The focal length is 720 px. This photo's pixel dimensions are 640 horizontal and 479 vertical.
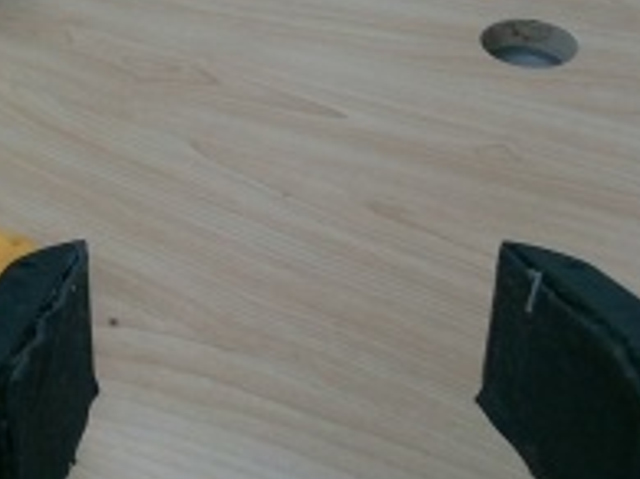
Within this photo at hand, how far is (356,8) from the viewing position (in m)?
0.426

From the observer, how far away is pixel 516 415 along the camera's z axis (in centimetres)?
9.6

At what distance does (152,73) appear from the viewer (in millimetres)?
375

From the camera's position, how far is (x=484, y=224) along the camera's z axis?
0.300 m

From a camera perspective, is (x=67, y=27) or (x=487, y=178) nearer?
(x=487, y=178)

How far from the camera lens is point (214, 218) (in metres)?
0.299

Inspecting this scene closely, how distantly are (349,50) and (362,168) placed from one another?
0.098 m

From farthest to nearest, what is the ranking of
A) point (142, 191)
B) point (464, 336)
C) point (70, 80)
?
1. point (70, 80)
2. point (142, 191)
3. point (464, 336)

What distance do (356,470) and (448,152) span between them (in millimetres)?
163

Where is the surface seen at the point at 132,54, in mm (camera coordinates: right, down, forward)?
(-105, -104, 390)

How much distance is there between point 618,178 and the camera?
0.321m

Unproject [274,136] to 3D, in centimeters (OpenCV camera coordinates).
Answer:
(-2.3, -4.9, 33.8)

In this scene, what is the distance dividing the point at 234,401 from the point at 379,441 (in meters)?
0.049

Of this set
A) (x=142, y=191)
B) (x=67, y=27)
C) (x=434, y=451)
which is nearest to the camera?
(x=434, y=451)

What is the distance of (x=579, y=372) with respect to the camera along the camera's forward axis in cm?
8.3

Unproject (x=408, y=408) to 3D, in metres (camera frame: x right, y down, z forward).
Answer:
(0.028, 0.055, 0.238)

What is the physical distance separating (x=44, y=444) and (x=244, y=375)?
6.74 inches

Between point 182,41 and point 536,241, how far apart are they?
224 millimetres

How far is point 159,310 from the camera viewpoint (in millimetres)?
264

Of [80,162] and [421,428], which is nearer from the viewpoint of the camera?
[421,428]

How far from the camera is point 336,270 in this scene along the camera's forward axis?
0.279 meters

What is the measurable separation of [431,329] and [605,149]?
0.134 m

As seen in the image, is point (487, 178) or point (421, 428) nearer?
point (421, 428)
